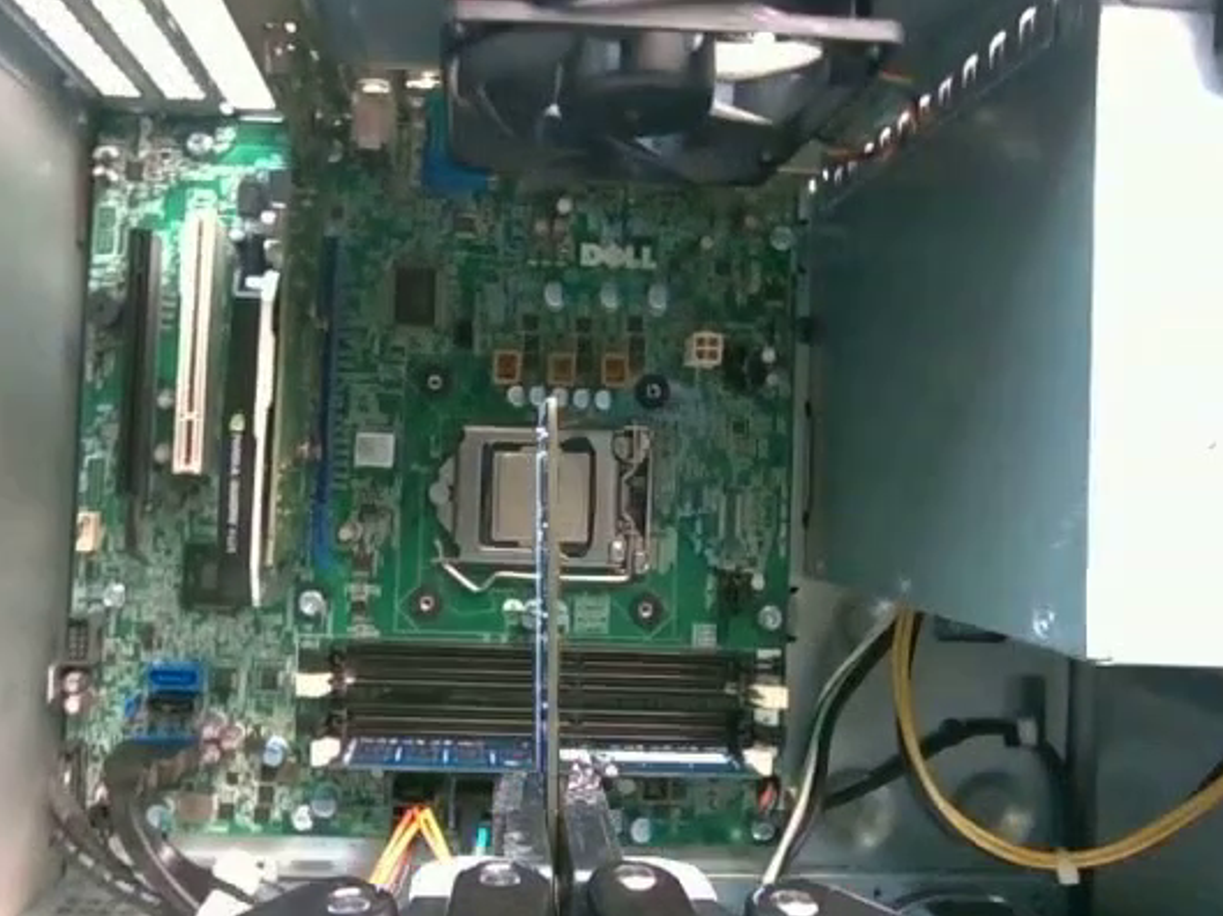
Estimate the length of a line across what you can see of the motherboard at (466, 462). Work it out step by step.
Real span ≈ 24.3 cm
Opposite edges: (79, 452), (788, 472)
Apparent span = √((788 − 79)² + (472 − 452)²) = 709 px
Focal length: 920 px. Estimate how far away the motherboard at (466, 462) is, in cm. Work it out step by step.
Distance from the camera = focal length × real span / apparent span = 920 × 24.3 / 709 = 31.5 cm
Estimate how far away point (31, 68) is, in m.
0.270
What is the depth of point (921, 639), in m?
0.328
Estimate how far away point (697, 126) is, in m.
0.228
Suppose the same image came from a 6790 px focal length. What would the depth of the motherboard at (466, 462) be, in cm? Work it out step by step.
Distance from the camera = focal length × real span / apparent span = 6790 × 24.3 / 709 = 232.7 cm
